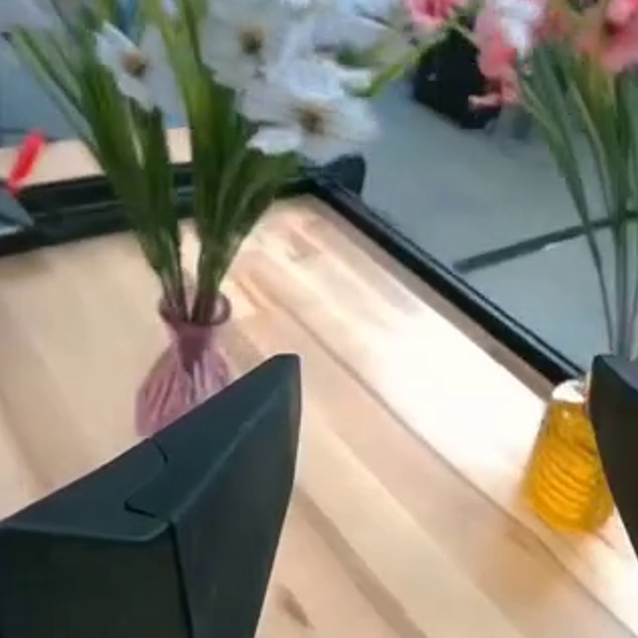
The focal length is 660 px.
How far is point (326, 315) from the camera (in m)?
0.547
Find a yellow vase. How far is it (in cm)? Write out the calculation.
Pixel: (568, 493)
Edges: (547, 412), (576, 531)
Apparent size = √((576 − 547)² + (531 − 412)²) = 122 px
Actual size ≈ 7.8 cm
Distance from the camera = focal length × actual size ÷ apparent size = 660 × 7.8 ÷ 122 = 42.2 cm
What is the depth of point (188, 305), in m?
0.357
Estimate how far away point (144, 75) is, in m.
0.239
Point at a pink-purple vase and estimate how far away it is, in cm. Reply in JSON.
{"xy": [190, 374], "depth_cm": 36.4}
